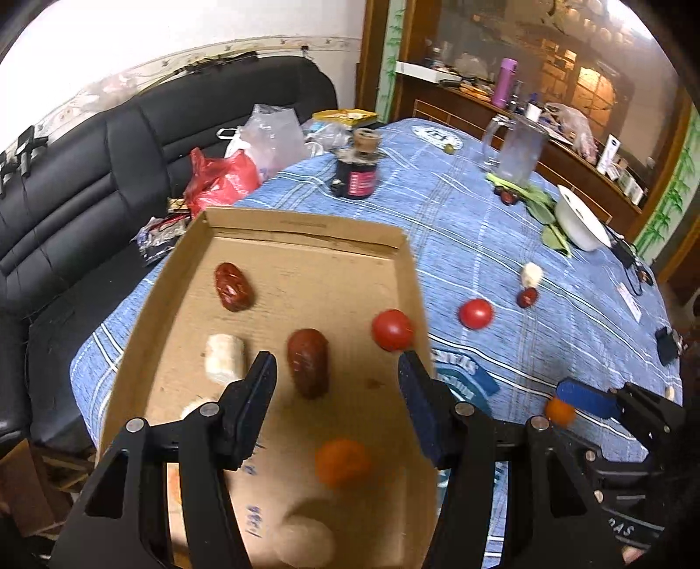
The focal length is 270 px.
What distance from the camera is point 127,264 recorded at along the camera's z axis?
67.7 cm

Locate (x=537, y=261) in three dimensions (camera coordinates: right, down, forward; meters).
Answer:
(0.283, -0.036, 0.304)

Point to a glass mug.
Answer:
(516, 151)

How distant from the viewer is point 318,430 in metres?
0.163

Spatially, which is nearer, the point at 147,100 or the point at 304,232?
the point at 304,232

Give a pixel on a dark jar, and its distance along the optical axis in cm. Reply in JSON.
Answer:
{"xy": [358, 173], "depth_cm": 31.3}

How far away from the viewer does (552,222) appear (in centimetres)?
35.2

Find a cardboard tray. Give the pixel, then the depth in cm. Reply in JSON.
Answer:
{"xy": [406, 280], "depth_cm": 23.5}

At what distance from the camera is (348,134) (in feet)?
3.075

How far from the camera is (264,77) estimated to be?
0.842 metres

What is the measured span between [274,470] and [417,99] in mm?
1356

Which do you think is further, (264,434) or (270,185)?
(270,185)

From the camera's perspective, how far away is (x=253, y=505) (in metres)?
0.122

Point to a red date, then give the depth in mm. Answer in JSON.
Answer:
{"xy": [526, 298], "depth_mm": 244}

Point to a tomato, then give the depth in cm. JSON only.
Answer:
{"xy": [475, 313], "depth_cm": 21.9}

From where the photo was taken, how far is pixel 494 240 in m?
0.317

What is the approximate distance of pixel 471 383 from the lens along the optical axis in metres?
0.198

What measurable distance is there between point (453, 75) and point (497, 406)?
1.262m

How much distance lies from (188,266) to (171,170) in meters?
0.800

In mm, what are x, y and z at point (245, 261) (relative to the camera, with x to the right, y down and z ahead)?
(-87, -24, 247)

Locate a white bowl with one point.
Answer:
(579, 223)

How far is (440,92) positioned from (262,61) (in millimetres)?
781
